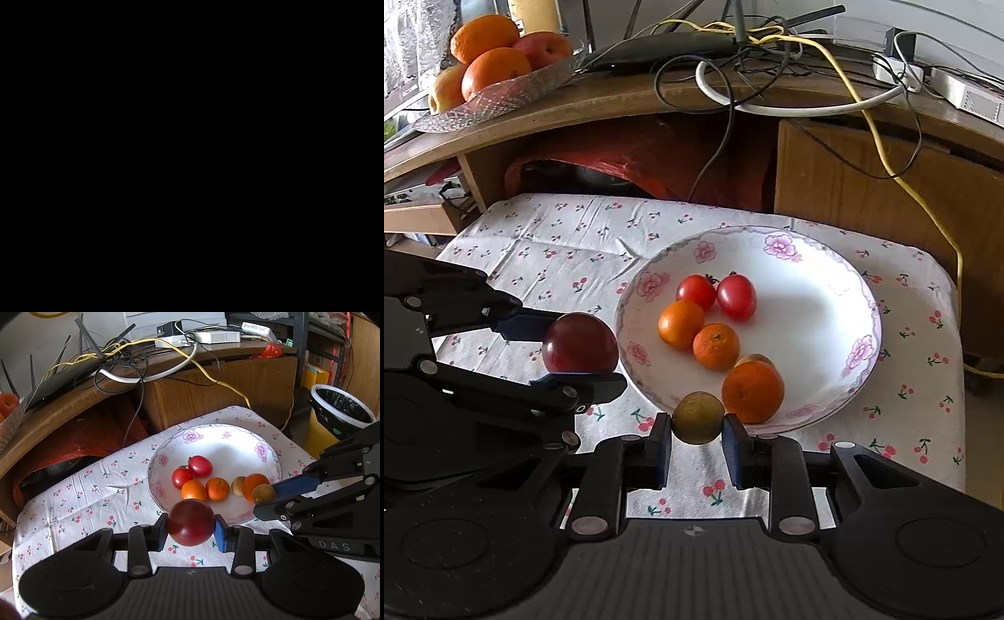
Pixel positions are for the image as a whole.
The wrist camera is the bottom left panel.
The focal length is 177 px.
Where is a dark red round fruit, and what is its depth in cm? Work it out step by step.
Pixel: (191, 520)
Endpoints: (167, 522), (215, 522)
Apparent size = 215 − 167 = 48 px
Physical size ≈ 3.8 cm
Depth = focal length × physical size / apparent size = 177 × 3.8 / 48 = 14.0 cm
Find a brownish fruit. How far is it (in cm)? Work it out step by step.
Pixel: (238, 485)
Endpoints: (236, 496), (239, 476)
Apparent size = √((239 − 236)² + (496 − 476)²) = 20 px
Physical size ≈ 2.5 cm
Depth = focal length × physical size / apparent size = 177 × 2.5 / 20 = 22.1 cm
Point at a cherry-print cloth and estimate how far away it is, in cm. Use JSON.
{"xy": [78, 491], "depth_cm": 26.2}
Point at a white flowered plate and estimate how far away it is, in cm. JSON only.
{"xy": [214, 428], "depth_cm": 28.7}
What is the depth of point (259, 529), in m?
0.201
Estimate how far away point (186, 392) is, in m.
0.304
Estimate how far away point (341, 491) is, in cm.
7.6
